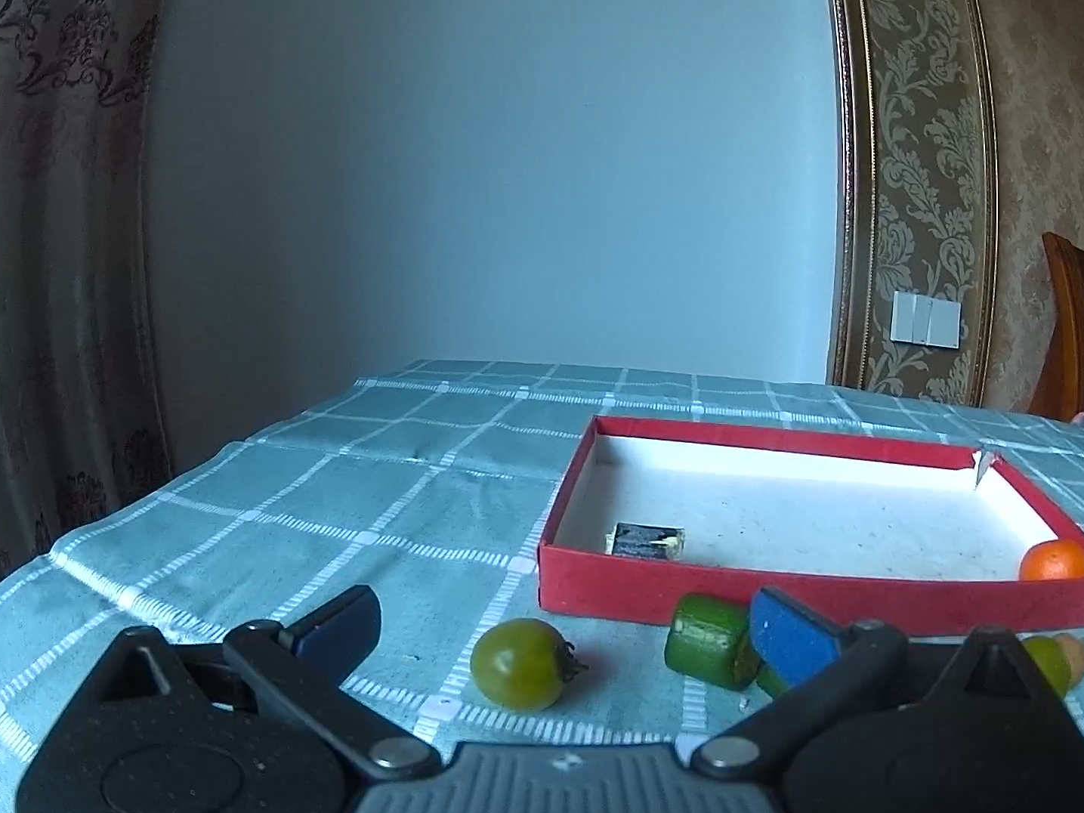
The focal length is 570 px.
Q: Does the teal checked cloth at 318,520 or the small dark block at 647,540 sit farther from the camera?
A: the teal checked cloth
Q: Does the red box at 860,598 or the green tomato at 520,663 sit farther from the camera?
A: the red box
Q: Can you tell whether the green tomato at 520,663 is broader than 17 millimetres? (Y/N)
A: Y
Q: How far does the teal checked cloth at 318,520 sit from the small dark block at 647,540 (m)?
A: 0.198 metres
